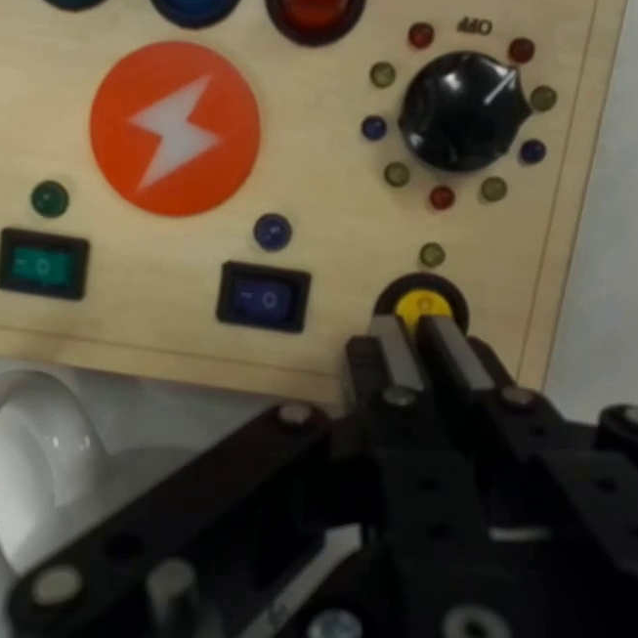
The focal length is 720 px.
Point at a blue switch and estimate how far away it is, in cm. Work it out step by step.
Location: (264, 298)
Edges: (220, 290), (306, 304)
Apparent size = sqrt((306 - 220)**2 + (304 - 290)**2) = 87 px
True size ~ 2.1 cm
Distance = focal length * true size / apparent size = 720 * 2.1 / 87 = 17.4 cm
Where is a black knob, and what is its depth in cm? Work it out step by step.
Location: (462, 111)
Edges: (429, 165), (495, 60)
Apparent size = sqrt((495 - 429)**2 + (165 - 60)**2) = 124 px
True size ~ 2.6 cm
Distance = focal length * true size / apparent size = 720 * 2.6 / 124 = 15.1 cm
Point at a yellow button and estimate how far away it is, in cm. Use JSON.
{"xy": [423, 302], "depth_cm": 17.0}
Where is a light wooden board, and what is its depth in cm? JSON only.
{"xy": [151, 325], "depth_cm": 17.4}
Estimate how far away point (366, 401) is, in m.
0.13
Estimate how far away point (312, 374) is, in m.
0.17
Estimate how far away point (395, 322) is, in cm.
16.5
